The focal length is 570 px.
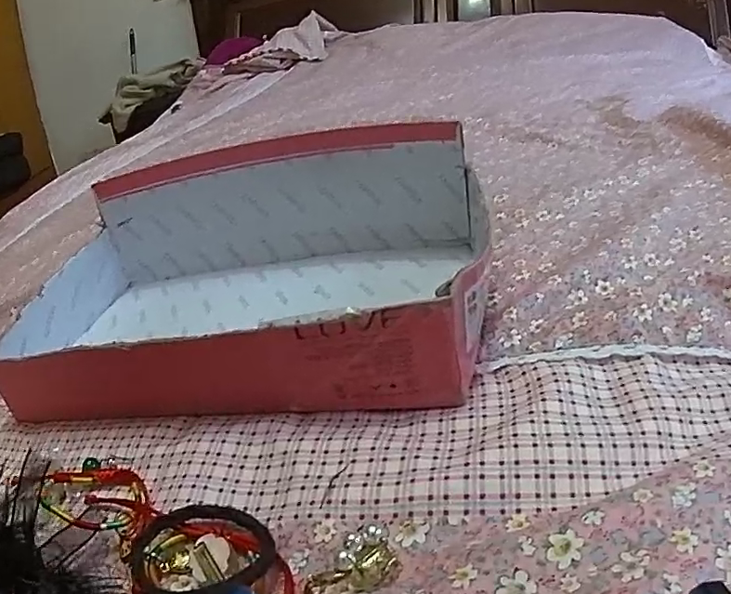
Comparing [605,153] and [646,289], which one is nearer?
[646,289]

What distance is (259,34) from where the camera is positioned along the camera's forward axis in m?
1.870

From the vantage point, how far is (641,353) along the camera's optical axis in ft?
0.775

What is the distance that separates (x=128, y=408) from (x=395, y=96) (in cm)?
79.6

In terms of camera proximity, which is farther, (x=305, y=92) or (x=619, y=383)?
(x=305, y=92)

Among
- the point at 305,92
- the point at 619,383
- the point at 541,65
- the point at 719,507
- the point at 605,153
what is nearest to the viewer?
the point at 719,507

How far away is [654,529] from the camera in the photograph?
0.475ft

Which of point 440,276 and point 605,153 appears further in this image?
point 605,153

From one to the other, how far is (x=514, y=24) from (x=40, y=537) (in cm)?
162.7

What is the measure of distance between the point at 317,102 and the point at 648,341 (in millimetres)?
888

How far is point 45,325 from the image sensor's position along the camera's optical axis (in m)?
0.335

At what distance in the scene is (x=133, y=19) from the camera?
2.012m

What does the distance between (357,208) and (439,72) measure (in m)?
0.859

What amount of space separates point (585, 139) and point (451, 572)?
0.525m

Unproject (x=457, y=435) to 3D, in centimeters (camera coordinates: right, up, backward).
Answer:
(3.6, -5.4, -21.7)

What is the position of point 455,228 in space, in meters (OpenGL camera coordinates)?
(0.056, 0.045, -0.362)

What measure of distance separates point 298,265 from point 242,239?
0.048 meters

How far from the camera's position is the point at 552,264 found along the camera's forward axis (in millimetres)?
327

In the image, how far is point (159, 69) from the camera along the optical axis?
186.4 centimetres

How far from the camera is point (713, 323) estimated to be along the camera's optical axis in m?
0.245

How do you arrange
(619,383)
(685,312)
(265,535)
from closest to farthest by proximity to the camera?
(265,535) < (619,383) < (685,312)

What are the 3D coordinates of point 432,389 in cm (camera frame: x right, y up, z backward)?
(2.7, -3.8, -23.2)

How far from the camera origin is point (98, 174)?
34.89 inches
